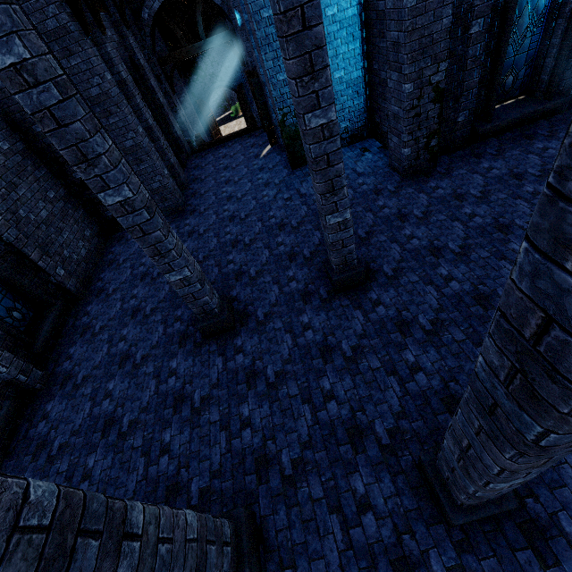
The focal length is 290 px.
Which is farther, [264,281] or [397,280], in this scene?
[264,281]

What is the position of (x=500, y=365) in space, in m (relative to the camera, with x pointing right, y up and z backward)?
(1.05, -0.39, -1.40)

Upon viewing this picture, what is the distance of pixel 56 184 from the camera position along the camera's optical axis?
957cm

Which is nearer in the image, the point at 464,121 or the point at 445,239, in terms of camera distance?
the point at 445,239

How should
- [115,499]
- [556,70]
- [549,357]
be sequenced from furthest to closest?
1. [556,70]
2. [115,499]
3. [549,357]

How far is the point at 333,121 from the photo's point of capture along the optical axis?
3.95 metres

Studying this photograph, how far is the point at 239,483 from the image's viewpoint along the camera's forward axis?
432 centimetres

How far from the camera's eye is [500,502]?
305 cm

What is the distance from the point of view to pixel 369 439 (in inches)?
167

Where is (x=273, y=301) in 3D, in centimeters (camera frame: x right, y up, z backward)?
(-28, -36, -662)

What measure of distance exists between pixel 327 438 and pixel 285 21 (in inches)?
214

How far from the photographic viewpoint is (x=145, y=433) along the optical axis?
17.4ft

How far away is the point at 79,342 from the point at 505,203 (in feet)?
36.7

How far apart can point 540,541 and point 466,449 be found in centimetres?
222

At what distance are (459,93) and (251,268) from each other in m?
7.27

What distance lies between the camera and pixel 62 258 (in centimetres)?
871

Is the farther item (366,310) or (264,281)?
(264,281)

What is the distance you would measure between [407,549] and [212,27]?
29552 mm

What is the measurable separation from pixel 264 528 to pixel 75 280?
28.8ft

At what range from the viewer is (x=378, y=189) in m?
8.52

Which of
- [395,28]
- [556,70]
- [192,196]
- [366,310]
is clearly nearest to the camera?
[366,310]

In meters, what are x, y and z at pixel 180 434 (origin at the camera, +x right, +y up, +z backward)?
(-1.88, -2.65, -5.09)

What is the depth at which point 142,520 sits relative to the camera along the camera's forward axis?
7.20ft
